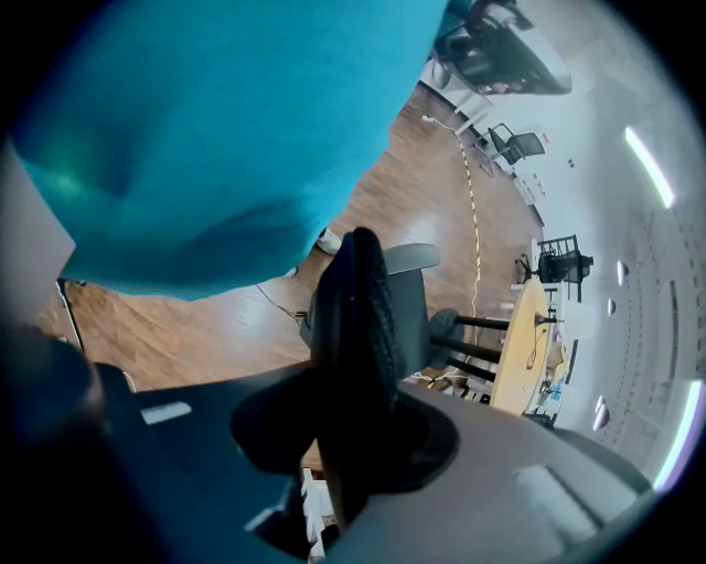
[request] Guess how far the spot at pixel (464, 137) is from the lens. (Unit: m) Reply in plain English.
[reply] It's about 1.56 meters away.
